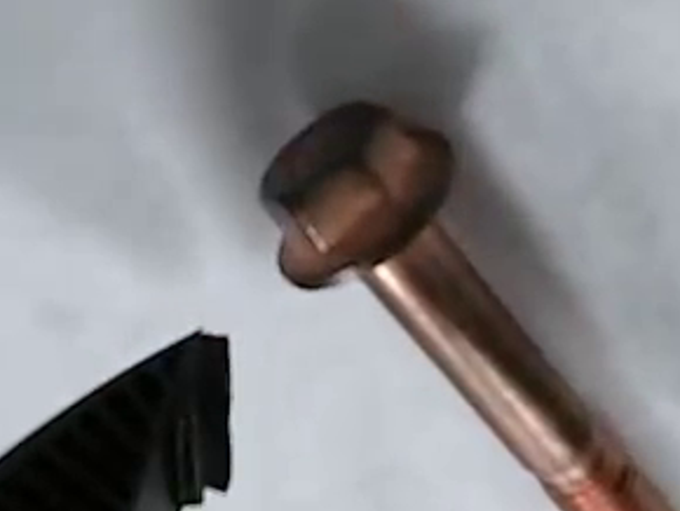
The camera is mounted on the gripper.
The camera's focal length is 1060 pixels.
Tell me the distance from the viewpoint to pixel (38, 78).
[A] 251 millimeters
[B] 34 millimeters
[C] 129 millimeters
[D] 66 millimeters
[C]

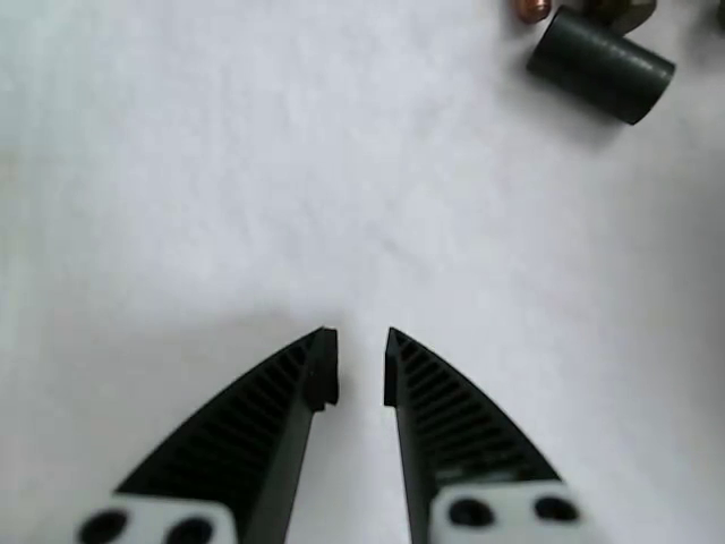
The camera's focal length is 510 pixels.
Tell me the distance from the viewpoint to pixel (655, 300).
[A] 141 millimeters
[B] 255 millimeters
[A]

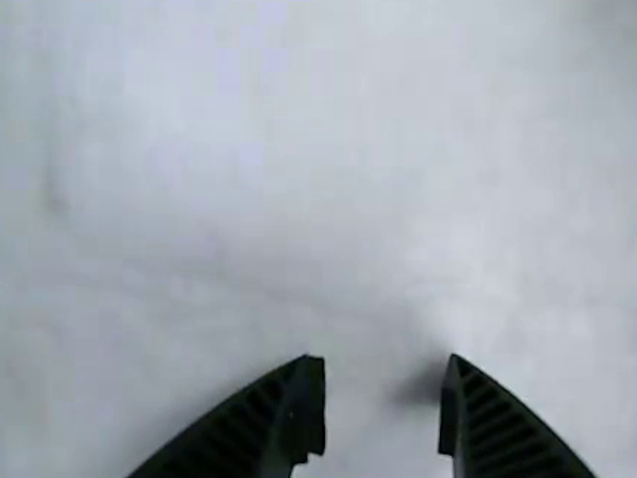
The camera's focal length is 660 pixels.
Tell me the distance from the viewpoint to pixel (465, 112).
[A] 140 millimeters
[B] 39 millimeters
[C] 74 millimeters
[A]

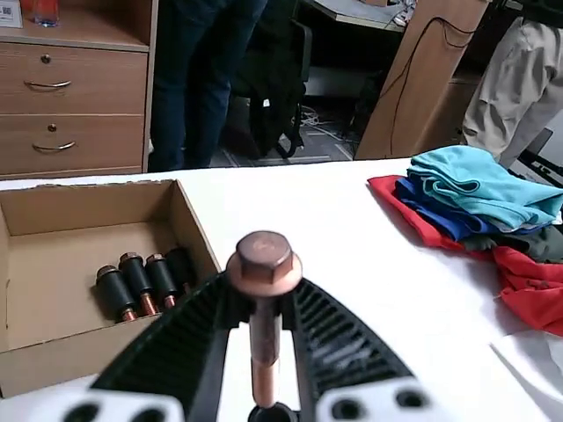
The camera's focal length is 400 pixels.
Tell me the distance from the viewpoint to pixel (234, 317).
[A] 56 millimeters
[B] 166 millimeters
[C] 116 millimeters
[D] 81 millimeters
[C]

